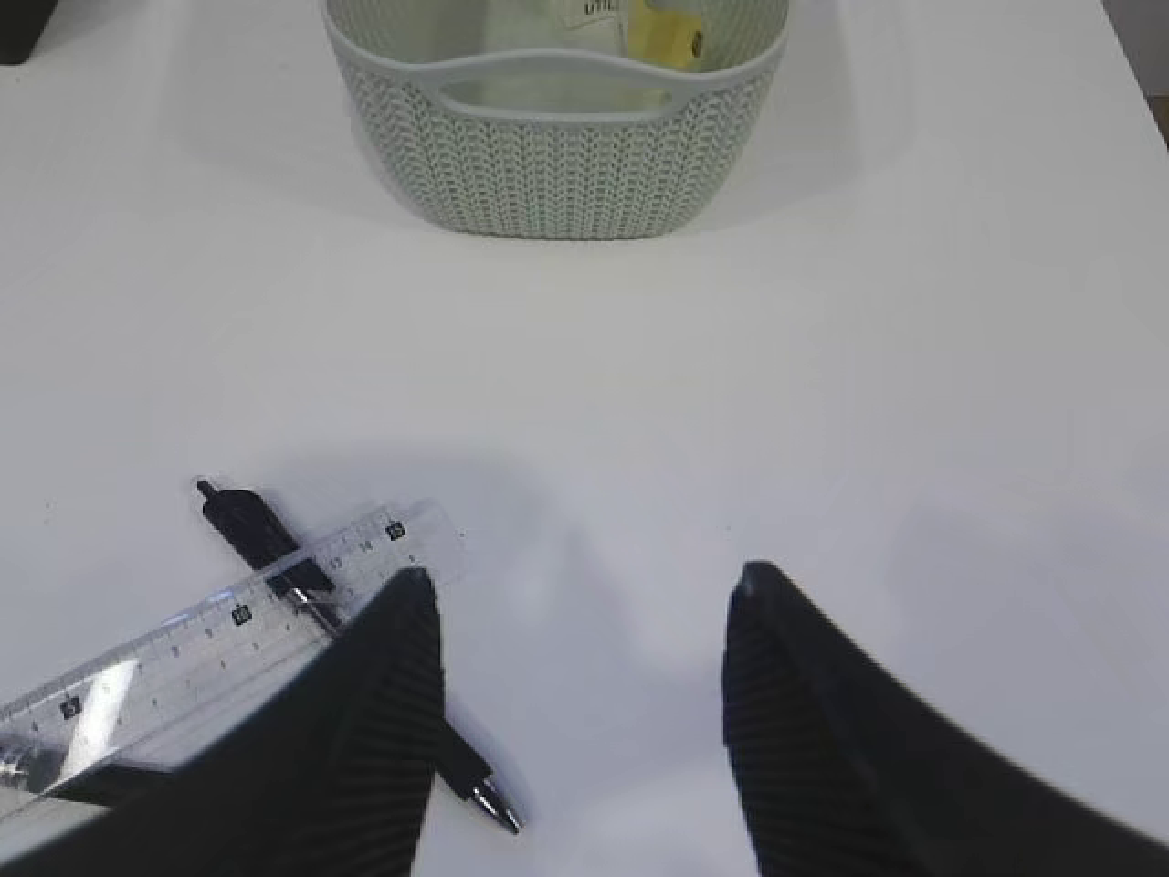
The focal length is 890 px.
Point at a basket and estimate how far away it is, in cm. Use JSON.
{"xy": [550, 128], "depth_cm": 28.0}
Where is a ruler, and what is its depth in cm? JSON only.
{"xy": [203, 647], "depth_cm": 26.1}
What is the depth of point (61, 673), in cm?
26.6
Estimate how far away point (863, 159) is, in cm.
37.5
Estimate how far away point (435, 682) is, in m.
0.110
